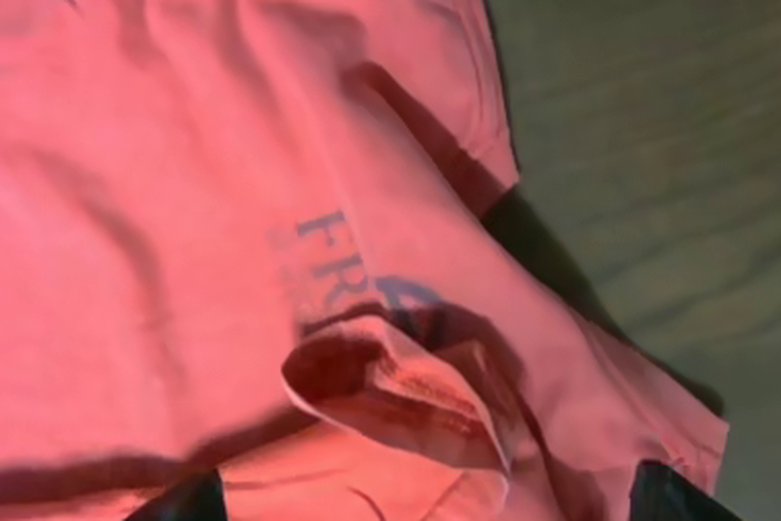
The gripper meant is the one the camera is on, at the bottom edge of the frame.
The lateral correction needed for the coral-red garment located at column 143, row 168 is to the left.
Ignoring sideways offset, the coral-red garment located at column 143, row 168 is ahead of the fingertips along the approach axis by 20.0 centimetres.
